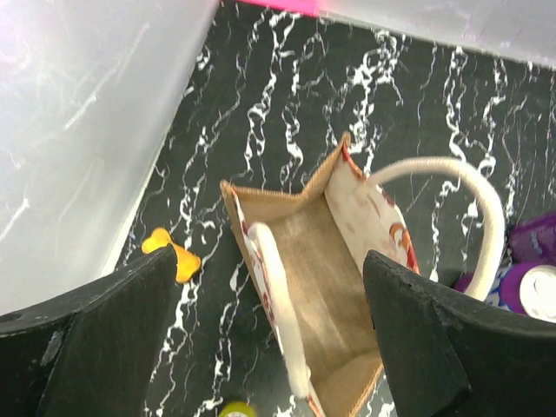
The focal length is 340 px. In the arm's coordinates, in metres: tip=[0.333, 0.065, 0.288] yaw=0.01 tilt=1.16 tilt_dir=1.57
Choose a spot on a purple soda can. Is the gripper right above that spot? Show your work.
Purple soda can: pixel (532, 239)
Where the gripper would land: (267, 291)
Gap right in the image ≈ 0.302 m
Gap up in the image ≈ 0.055 m
Image right, in the arm's axes = (cos(yaw), sin(yaw)) = (cos(0.01), sin(0.01)) = (1.000, 0.010)
Image up, in the arm's axes = (-sin(yaw), cos(yaw)) = (-0.010, 1.000)
Move = gap right · image right + gap up · image up = 0.302 · (1.000, 0.010) + 0.055 · (-0.010, 1.000) = (0.301, 0.058) m
Target = tip + move = (0.333, 0.065) + (0.301, 0.058) = (0.634, 0.123) m
Length of the move = √(0.301² + 0.058²) = 0.307 m
Lined up (within 0.02 m)? 0.307 ≥ 0.02, so no
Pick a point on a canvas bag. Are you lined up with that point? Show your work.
Canvas bag: pixel (306, 242)
Where the gripper would land: (267, 291)
Gap right in the image ≈ 0.049 m
Gap up in the image ≈ 0.060 m
Image right, in the arm's axes = (cos(yaw), sin(yaw)) = (cos(0.01), sin(0.01)) = (1.000, 0.010)
Image up, in the arm's axes = (-sin(yaw), cos(yaw)) = (-0.010, 1.000)
Move = gap right · image right + gap up · image up = 0.049 · (1.000, 0.010) + 0.060 · (-0.010, 1.000) = (0.048, 0.060) m
Target = tip + move = (0.333, 0.065) + (0.048, 0.060) = (0.381, 0.125) m
Length of the move = √(0.048² + 0.060²) = 0.077 m
Lined up (within 0.02 m)? 0.077 ≥ 0.02, so no
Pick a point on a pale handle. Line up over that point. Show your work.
Pale handle: pixel (453, 167)
Where the gripper would land: (267, 291)
Gap right in the image ≈ 0.110 m
Gap up in the image ≈ 0.058 m
Image right, in the arm's axes = (cos(yaw), sin(yaw)) = (cos(0.01), sin(0.01)) = (1.000, 0.010)
Image up, in the arm's axes = (-sin(yaw), cos(yaw)) = (-0.010, 1.000)
Move = gap right · image right + gap up · image up = 0.110 · (1.000, 0.010) + 0.058 · (-0.010, 1.000) = (0.109, 0.059) m
Target = tip + move = (0.333, 0.065) + (0.109, 0.059) = (0.442, 0.124) m
Length of the move = √(0.109² + 0.059²) = 0.124 m
Lined up before moving (within 0.02 m)? 0.124 ≥ 0.02, so no
